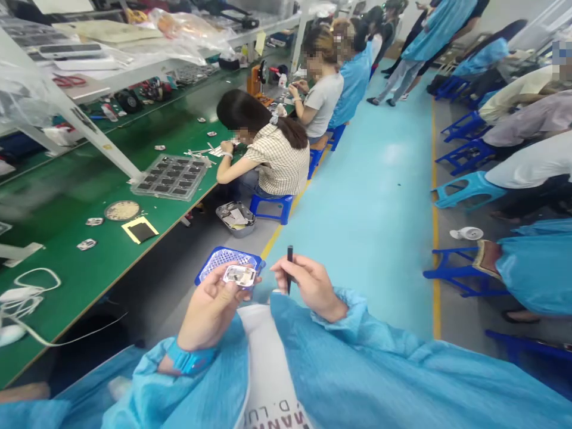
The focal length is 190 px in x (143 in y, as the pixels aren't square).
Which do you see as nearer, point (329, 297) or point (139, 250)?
point (329, 297)

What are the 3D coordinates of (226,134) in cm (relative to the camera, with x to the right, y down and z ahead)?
(-34.0, -60.2, 102.0)

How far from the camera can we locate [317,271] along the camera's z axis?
0.289 m

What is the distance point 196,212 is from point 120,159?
867 millimetres

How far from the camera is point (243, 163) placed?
0.769m

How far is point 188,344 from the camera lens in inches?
9.17

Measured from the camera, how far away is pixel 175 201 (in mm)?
743

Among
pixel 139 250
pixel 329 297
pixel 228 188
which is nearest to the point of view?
pixel 329 297

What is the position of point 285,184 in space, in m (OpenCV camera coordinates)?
(-0.005, -0.211, 0.981)

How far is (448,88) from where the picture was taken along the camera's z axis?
333.9 centimetres

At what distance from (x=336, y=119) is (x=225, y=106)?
1.529 meters

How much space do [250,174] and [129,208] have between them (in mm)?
664

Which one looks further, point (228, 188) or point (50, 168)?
point (228, 188)

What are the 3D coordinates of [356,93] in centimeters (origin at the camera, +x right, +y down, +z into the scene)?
(56.9, -131.4, 154.3)

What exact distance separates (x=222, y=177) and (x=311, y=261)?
2.210 feet

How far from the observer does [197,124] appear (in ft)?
3.659

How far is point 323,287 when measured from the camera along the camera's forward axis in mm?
267

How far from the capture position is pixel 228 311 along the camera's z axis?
0.941 ft

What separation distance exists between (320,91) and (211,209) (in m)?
1.259

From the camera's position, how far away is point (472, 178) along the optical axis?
1805 mm

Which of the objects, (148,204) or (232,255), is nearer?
(148,204)

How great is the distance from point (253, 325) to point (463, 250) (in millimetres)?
2098

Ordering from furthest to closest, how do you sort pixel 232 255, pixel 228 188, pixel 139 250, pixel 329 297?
pixel 228 188
pixel 232 255
pixel 139 250
pixel 329 297
